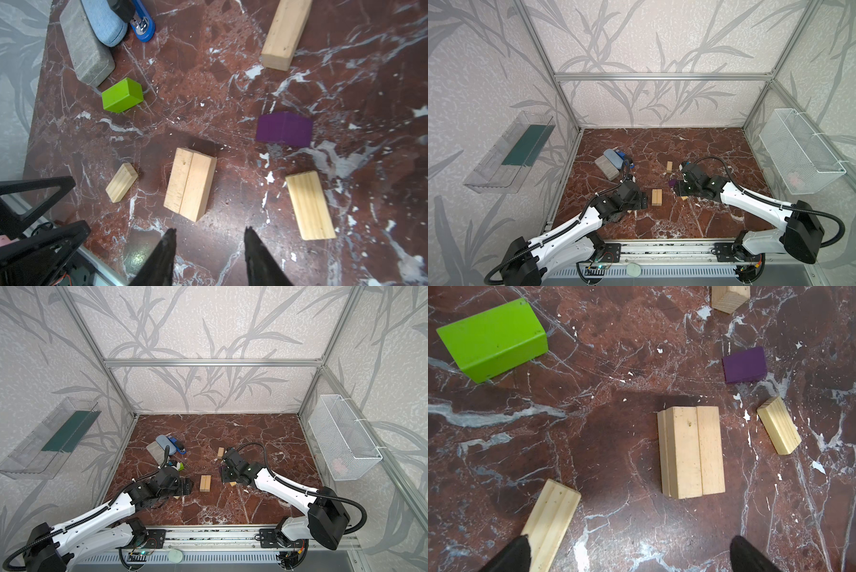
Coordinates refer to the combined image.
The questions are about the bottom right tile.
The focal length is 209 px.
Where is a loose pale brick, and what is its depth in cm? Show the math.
Location: (549, 527)
Endpoints: (526, 520), (564, 536)
Size in pixels = √((564 − 526)² + (536 − 520)²) = 41 px
Actual size ≈ 3.0 cm
Depth = focal length × actual size / size in pixels = 209 × 3.0 / 41 = 15.3 cm
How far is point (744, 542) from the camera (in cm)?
8.6
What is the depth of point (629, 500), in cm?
19.4
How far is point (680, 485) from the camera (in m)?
0.18
